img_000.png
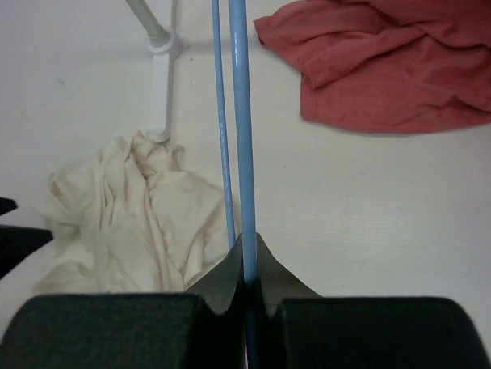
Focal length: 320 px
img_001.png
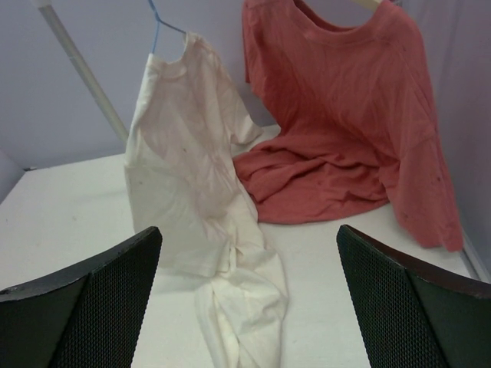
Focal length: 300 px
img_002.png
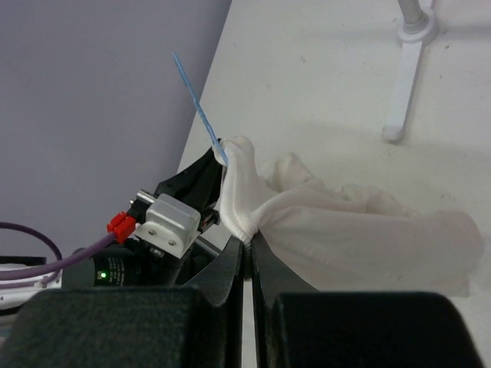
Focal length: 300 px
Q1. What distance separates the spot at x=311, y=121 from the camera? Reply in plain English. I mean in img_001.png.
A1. It's about 70.8 centimeters away.

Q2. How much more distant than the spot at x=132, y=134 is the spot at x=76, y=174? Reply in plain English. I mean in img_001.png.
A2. Something like 52.4 centimeters.

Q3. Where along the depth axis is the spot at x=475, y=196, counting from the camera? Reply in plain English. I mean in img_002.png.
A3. It's roughly 41.7 centimeters from the lens.

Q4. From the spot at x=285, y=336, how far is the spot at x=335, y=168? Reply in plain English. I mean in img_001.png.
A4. About 34.6 centimeters apart.

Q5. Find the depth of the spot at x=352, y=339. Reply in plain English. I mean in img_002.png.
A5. Looks like 3.0 centimeters.

